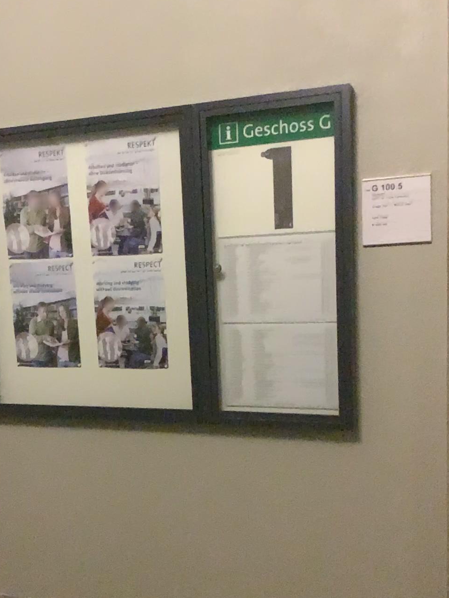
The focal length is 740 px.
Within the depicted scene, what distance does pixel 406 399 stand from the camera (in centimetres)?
247

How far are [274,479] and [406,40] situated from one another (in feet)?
5.02

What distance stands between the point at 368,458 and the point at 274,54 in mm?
1398

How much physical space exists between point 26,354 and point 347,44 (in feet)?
5.42

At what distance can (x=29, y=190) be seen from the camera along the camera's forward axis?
9.42 ft

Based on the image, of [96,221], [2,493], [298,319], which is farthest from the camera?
[2,493]

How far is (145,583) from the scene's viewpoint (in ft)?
9.40

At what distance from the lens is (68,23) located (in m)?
2.76

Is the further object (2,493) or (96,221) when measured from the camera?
(2,493)

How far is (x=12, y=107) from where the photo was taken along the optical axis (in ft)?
9.42

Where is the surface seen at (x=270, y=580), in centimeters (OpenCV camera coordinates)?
(17, 104, 268)

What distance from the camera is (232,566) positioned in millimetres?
2732

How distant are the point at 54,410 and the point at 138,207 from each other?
2.89 ft

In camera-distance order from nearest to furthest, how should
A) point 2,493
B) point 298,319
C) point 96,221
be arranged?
point 298,319
point 96,221
point 2,493

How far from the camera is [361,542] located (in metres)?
2.56

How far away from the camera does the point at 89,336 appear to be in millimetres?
2854

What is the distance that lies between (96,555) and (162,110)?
1758mm

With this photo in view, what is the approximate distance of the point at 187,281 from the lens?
2.63 m

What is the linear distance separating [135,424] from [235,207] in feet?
2.98

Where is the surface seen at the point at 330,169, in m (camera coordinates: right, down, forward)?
(0.35, -0.43, 2.49)

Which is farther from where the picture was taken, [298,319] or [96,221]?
[96,221]

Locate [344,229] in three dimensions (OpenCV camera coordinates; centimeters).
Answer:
(39, -23, 247)
